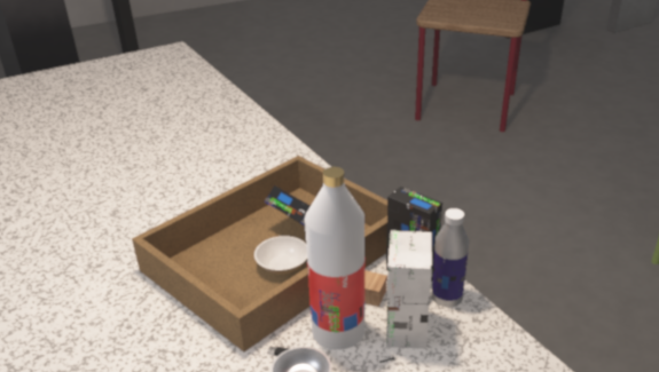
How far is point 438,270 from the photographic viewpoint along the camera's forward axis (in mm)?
1152

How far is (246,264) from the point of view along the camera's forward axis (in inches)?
51.02

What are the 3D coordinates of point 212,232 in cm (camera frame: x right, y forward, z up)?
(-22.8, 137.4, -9.3)

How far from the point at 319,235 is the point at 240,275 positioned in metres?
0.330

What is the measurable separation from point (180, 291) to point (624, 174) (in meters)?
2.063

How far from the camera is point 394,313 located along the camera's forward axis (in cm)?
106.7

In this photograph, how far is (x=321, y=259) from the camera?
101.4 centimetres

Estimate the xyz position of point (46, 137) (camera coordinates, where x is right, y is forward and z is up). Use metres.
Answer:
(-0.679, 1.733, 0.114)

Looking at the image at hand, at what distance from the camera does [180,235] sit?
1317 mm

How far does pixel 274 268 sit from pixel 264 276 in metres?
0.025

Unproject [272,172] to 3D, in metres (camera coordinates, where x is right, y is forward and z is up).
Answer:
(-0.117, 1.432, 0.028)

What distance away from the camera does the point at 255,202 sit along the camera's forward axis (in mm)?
1427

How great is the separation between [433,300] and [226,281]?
0.375 m

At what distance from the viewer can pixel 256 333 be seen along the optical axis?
1.118 meters

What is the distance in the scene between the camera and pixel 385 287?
121.3cm

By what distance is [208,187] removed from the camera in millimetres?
1530

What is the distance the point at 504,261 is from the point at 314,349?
1.311 metres
